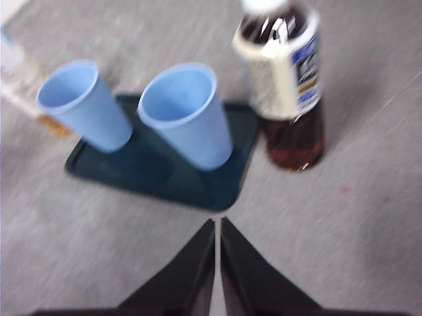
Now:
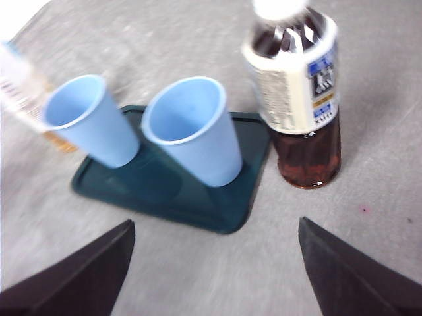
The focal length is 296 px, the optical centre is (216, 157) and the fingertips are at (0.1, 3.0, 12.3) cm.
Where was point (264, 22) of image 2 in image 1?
[252, 14]
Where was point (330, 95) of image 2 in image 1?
[313, 83]
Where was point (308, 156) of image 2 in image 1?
[294, 140]
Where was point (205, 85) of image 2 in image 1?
[198, 72]
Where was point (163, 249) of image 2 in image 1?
[157, 226]
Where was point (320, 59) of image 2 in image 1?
[304, 48]
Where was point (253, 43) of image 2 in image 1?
[243, 32]
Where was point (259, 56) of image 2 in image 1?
[248, 45]
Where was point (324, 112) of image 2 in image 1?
[307, 98]
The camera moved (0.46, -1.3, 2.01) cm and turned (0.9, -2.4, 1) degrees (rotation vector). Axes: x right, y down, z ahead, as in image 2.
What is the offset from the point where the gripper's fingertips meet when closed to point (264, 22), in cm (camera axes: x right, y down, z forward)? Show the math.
Same point in image 1: (252, 14)
Lens distortion: small
With the camera's turn undone = (252, 14) rotated by (-0.9, 2.4, -1) degrees = (262, 18)
Shift in y = 18 - 22 = -4 px, too small to triangulate
Depth by eye ~ 19.1 cm
Right of the camera = (x - centre x) * depth / focal length = (264 - 216) * 19.1 / 296 = 3.1 cm
Down from the camera = (y - centre y) * depth / focal length = (22 - 157) * 19.1 / 296 = -8.7 cm
Offset = (right, down, depth) - fingertips = (3.1, -8.7, 19.1) - (0.1, 3.0, 12.3) = (3.0, -11.7, 6.8) cm
Between the fingers? no
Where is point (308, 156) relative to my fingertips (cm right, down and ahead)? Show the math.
Same point in image 1: (294, 140)
Lens distortion: small
With the camera's turn undone = (294, 140) rotated by (-0.9, 2.4, -1) degrees = (307, 143)
Shift in y = 143 - 156 = -13 px
Pixels from centre = 143 - 157 = -14 px
Depth = (focal length * move down - pixels from centre * move ahead) / shift = (296 * (-1.3) - (-14) * 2.01) / (-13) = (-384.8 - (-28.14)) / (-13) = -356.66 / (-13) = 27.4 cm
Right of the camera = (x - centre x) * depth / focal length = (308 - 216) * 27.4 / 296 = 8.5 cm
Down from the camera = (y - centre y) * depth / focal length = (156 - 157) * 27.4 / 296 = -0.1 cm
Offset = (right, down, depth) - fingertips = (8.5, -0.1, 27.4) - (0.1, 3.0, 12.3) = (8.4, -3.1, 15.1) cm
Between the fingers? no
